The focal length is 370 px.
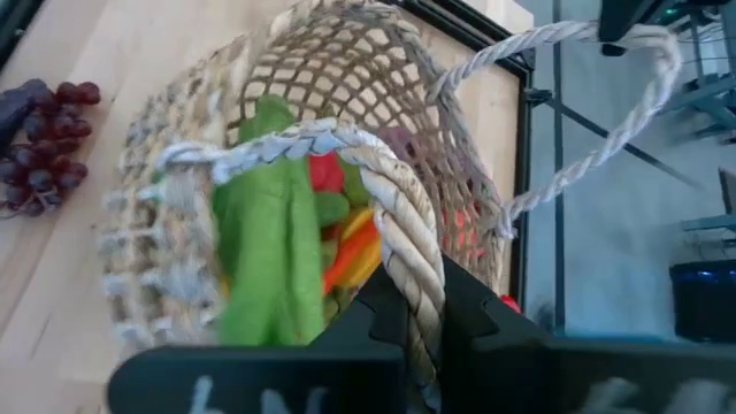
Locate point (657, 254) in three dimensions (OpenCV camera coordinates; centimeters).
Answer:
(185.1, 31.7, 231.7)

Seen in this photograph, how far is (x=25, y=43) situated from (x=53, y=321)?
11.40 inches

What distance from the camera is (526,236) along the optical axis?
0.656m

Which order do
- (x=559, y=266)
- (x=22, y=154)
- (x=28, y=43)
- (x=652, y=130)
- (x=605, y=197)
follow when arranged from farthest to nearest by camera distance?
1. (x=652, y=130)
2. (x=605, y=197)
3. (x=559, y=266)
4. (x=28, y=43)
5. (x=22, y=154)

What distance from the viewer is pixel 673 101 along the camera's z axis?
274.1cm

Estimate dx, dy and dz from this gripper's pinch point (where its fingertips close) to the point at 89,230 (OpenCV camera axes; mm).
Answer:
(-292, 8, 265)

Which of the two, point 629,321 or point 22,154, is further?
point 629,321

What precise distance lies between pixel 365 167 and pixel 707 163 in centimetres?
400.3

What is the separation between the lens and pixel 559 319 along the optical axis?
1779 mm

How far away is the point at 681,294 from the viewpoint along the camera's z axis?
2250 mm

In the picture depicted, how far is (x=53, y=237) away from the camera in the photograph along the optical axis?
36.0 centimetres

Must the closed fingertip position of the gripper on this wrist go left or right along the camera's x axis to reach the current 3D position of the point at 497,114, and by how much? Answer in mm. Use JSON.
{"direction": "right", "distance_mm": 242}

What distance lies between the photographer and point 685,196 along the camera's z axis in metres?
2.663

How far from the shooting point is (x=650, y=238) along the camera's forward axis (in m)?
2.322

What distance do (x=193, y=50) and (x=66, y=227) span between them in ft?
0.834

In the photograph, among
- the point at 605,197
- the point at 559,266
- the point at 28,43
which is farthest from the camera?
the point at 605,197

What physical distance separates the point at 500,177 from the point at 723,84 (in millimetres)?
2934

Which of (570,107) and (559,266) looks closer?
(559,266)

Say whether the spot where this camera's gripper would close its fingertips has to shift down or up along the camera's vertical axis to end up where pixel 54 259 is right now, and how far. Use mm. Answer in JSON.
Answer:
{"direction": "down", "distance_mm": 35}

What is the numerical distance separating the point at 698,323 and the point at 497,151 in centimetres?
235.7

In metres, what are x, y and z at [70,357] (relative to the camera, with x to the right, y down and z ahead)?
(-0.279, 0.145, 0.347)

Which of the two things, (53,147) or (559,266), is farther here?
(559,266)

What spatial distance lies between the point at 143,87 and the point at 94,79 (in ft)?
0.153

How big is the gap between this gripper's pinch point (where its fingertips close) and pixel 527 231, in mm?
621

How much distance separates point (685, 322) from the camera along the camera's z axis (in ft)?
7.157

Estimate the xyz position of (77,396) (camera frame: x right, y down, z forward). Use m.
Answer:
(-0.269, 0.179, 0.343)

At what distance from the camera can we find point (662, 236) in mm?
2394
